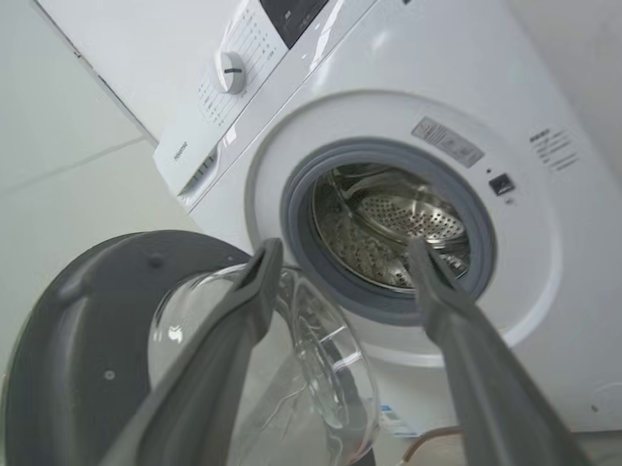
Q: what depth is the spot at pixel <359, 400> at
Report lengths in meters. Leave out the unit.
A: 0.373
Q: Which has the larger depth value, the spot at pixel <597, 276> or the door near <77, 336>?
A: spot at pixel <597, 276>
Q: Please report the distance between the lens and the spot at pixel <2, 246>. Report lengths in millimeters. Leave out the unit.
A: 925
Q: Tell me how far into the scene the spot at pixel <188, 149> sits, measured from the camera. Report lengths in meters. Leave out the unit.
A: 0.589
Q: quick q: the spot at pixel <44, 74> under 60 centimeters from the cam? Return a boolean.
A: False
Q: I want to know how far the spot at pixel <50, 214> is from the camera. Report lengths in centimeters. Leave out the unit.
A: 106.0
